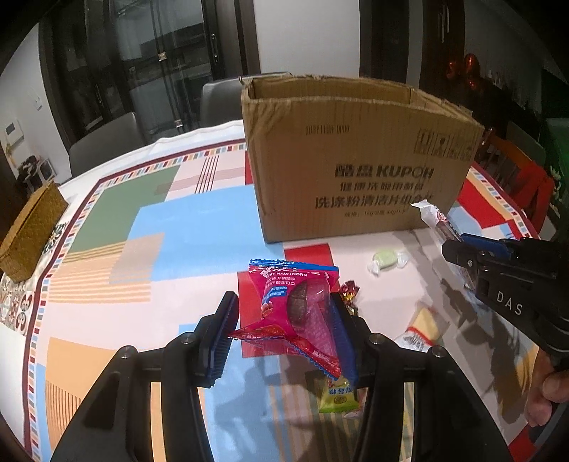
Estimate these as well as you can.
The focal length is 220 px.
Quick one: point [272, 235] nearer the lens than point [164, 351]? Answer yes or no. no
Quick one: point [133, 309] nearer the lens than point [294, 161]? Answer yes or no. no
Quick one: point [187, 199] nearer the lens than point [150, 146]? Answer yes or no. yes
